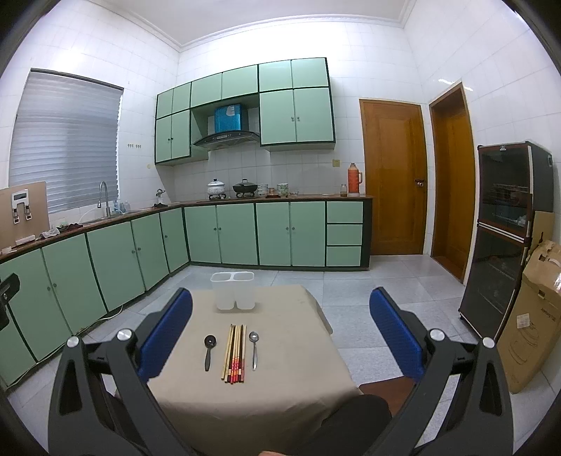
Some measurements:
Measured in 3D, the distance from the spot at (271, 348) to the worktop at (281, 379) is 0.12m.
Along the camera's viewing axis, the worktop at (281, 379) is 0.42m out.
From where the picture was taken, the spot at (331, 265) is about 2.24m away.
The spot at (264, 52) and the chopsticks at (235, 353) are 3.38m apart.
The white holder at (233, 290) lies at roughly 0.72m from the camera.
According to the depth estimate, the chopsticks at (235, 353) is 0.51m from the camera.
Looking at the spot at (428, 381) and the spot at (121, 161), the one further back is the spot at (121, 161).
